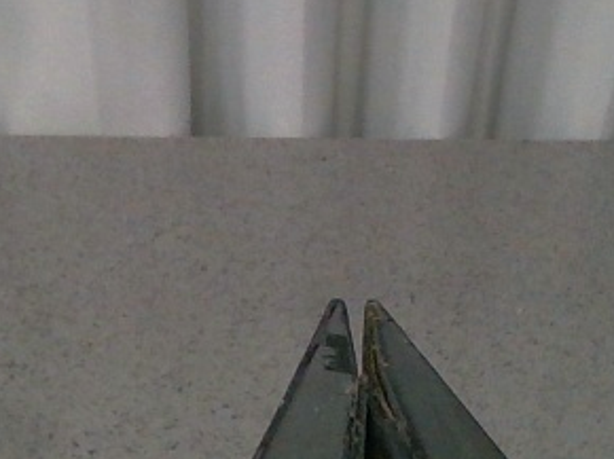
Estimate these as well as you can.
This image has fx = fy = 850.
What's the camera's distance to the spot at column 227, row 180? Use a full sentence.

The distance from the camera to the spot at column 227, row 180 is 0.653 meters.

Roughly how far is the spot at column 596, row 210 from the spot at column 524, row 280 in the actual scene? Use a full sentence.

The spot at column 596, row 210 and the spot at column 524, row 280 sit about 0.112 meters from each other.

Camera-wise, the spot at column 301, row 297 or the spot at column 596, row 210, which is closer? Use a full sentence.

In the comparison between the spot at column 301, row 297 and the spot at column 596, row 210, the closer to the camera is the spot at column 301, row 297.

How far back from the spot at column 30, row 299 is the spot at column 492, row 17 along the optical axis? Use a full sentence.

With the spot at column 30, row 299 set to zero depth, the spot at column 492, row 17 sits at 0.155 meters.

